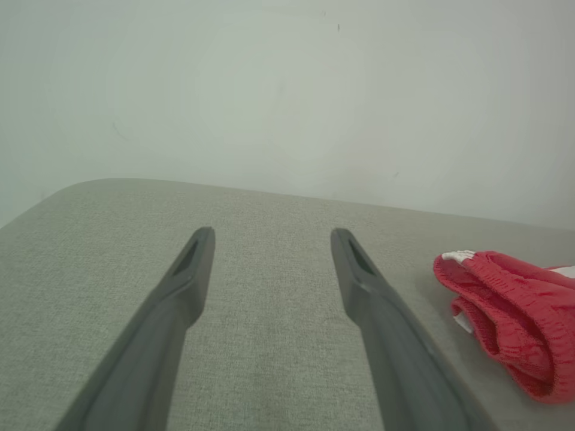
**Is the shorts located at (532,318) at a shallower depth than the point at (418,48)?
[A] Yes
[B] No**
A

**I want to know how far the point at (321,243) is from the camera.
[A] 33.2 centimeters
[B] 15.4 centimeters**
A

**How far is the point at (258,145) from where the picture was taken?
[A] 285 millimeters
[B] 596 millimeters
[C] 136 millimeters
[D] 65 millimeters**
B

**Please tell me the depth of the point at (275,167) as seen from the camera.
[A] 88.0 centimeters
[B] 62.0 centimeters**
B

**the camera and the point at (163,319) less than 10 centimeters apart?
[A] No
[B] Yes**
B

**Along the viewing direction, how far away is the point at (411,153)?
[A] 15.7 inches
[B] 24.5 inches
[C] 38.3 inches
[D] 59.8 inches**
B

